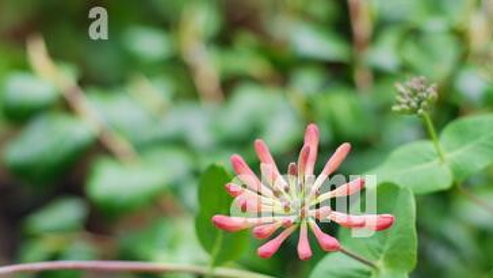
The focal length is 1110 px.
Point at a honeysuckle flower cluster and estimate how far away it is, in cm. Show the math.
Pixel: (293, 200)
Opposite edges: (226, 190), (393, 217)
Size in pixels = sqrt((393 - 226)**2 + (217 - 190)**2) = 169 px
Physical size ~ 6.3 cm
Depth = focal length * physical size / size in pixels = 1110 * 6.3 / 169 = 41.4 cm
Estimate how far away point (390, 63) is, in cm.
66.2
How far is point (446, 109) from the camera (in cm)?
66.6
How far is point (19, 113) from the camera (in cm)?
68.6
